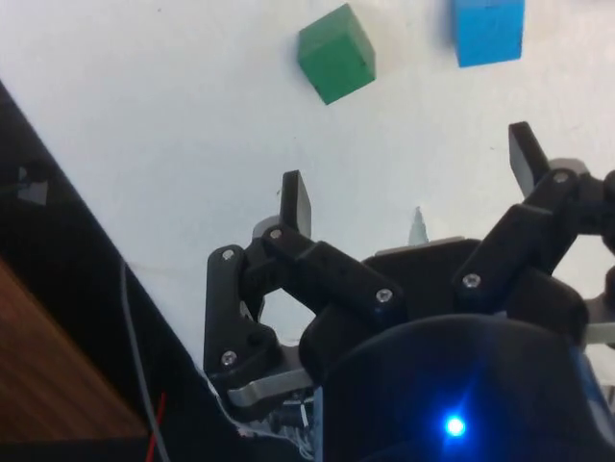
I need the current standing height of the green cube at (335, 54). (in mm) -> 48 mm
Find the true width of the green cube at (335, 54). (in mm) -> 60 mm
